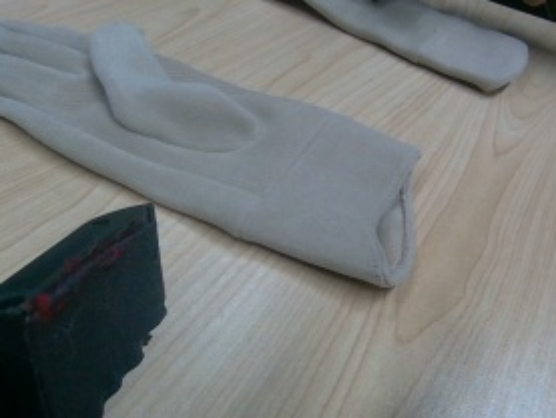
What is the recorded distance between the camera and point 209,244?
16.6 centimetres

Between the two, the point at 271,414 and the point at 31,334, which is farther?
the point at 271,414

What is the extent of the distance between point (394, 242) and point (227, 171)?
0.251 ft

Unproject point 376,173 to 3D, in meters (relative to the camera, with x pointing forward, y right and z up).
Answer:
(0.195, 0.045, 0.016)

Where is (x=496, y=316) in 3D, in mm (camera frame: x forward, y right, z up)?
(147, 78, -38)

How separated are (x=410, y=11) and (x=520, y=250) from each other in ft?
0.737

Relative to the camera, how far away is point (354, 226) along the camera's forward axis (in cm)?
17.0

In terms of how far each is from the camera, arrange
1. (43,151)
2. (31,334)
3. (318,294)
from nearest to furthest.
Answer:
(31,334)
(318,294)
(43,151)

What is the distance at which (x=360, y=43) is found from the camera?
29.8cm

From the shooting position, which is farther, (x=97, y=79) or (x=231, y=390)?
(x=97, y=79)

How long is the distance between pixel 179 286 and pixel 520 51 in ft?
0.950

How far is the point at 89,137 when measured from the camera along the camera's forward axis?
199 millimetres

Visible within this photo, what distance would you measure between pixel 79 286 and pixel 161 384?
0.068 metres

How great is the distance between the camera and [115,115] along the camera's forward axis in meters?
0.207

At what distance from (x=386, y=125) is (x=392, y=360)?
133 mm

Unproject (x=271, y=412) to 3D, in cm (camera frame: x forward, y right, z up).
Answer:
(12.3, -0.1, -5.7)

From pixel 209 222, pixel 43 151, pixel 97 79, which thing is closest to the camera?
pixel 209 222

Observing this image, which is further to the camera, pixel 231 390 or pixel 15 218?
pixel 15 218

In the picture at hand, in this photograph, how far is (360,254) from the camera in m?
0.158

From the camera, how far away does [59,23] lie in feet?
0.922

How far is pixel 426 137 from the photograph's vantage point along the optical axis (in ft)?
0.734

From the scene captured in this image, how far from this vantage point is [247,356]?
0.134 metres

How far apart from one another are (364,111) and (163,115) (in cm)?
10.5
